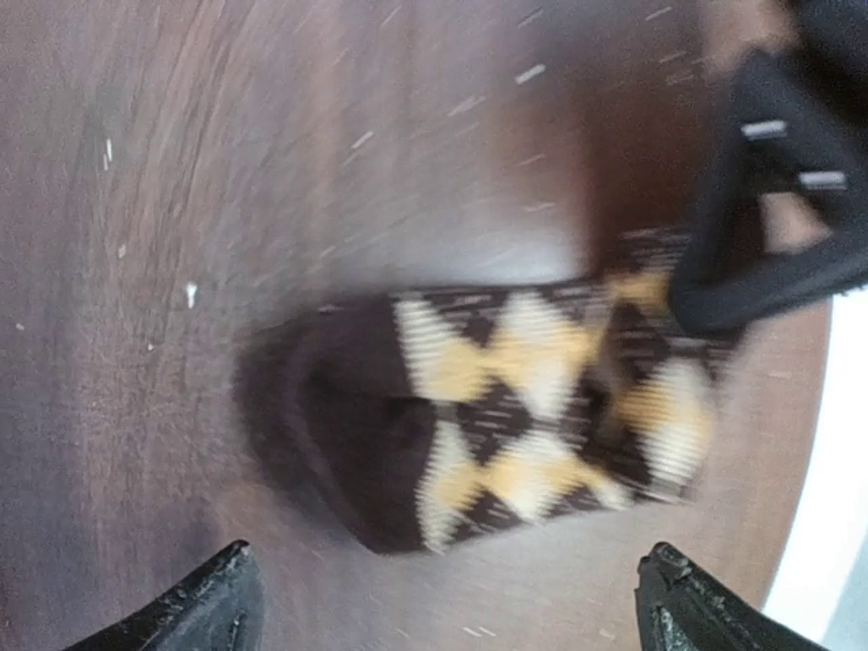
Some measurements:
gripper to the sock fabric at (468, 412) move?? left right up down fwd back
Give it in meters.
0.004 meters to the right / 0.022 meters up / 0.035 meters forward
